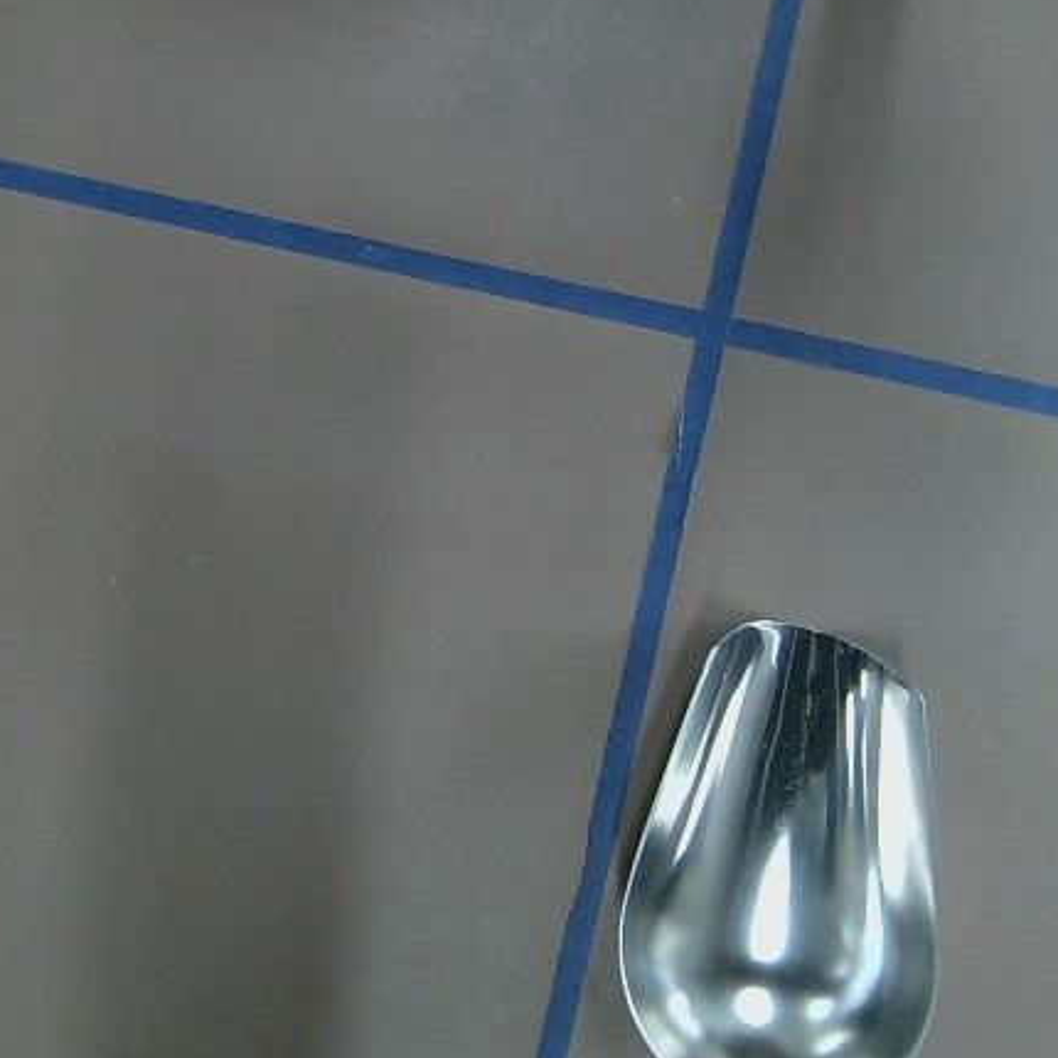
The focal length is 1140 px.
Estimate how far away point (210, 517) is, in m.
0.398
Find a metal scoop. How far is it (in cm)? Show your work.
Pixel: (781, 901)
Edge pixels: (640, 842), (931, 842)
Span in the image = 931 - 640 = 291 px
Actual span ≈ 9.4 cm
Distance from the camera = focal length * actual span / span in the image = 1140 * 9.4 / 291 = 36.8 cm
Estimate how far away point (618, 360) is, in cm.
39.7
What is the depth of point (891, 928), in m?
0.362
